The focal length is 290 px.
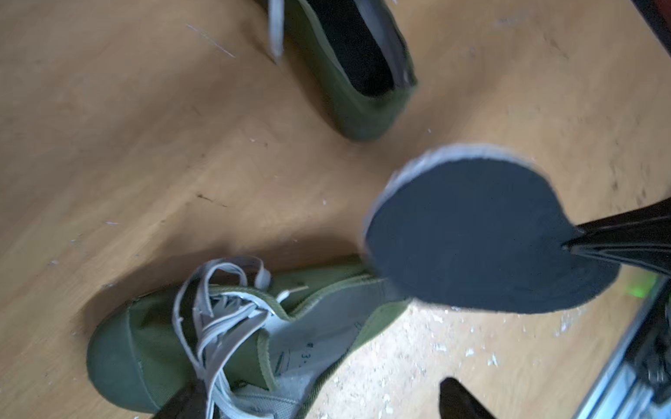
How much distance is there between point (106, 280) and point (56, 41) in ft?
0.66

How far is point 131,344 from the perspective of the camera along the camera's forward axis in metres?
0.20

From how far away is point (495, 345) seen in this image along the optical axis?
0.34 m

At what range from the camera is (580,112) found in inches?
16.20

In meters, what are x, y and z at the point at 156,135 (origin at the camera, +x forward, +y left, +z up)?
(0.260, 0.166, 0.063)

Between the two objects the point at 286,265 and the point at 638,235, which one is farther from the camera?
the point at 286,265

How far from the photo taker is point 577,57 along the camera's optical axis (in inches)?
16.54

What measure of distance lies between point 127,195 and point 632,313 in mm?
606

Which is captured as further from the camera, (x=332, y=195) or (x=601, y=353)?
(x=601, y=353)

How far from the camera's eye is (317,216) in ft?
0.97

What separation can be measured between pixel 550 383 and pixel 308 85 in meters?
0.42

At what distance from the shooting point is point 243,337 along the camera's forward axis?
183mm

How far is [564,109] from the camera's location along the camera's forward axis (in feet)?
1.33

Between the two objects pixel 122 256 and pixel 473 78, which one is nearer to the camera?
pixel 122 256

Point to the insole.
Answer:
(476, 232)

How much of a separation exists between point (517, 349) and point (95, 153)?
1.567 ft

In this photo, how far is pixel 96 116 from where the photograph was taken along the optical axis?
0.25m

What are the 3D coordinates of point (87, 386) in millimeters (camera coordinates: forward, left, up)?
(224, 210, -140)
